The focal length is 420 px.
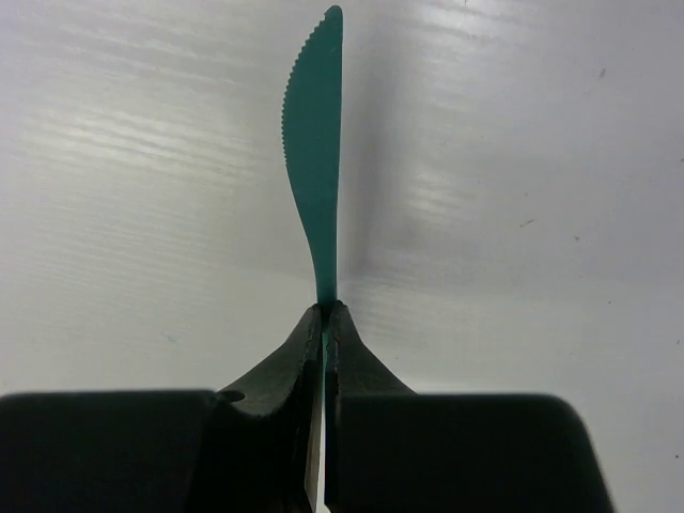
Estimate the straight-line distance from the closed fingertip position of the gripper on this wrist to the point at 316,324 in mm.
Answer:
29

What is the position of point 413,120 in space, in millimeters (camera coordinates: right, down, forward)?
(21, -43, 131)

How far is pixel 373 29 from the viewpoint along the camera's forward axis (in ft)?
0.388

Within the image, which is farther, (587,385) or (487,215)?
(587,385)

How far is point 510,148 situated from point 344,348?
85 millimetres

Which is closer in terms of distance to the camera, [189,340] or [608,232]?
[608,232]

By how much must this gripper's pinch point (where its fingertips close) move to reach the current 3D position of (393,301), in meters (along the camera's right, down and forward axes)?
(0.025, -0.002, 0.019)

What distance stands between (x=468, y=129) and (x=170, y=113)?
0.309ft

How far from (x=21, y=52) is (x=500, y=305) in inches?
7.19

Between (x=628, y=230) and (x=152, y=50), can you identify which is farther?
(x=628, y=230)

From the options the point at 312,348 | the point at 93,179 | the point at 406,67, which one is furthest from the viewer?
the point at 93,179

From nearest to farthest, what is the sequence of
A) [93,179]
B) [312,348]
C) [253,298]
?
[312,348] < [93,179] < [253,298]

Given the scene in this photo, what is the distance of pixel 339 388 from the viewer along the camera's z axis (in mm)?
77

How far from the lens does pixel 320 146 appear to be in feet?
0.388

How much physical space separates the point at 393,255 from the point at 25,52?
5.24 inches

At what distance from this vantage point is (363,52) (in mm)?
122

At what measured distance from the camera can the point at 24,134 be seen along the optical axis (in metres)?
0.138

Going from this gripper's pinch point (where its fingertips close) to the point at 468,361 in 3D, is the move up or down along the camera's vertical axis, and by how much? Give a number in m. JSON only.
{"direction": "down", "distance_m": 0.025}

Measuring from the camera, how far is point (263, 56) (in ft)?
0.403

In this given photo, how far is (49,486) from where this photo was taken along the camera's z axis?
1.16 inches

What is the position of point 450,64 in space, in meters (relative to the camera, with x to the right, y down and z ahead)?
(0.031, -0.057, 0.122)

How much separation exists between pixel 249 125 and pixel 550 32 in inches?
3.62

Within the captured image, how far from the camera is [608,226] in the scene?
0.147m

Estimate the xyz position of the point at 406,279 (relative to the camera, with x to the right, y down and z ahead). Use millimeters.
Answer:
(24, 8, 162)

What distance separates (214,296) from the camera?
0.560ft

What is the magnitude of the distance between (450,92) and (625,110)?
0.177 ft

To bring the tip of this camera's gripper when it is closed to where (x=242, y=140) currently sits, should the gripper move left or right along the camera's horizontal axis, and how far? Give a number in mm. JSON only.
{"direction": "left", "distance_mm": 28}
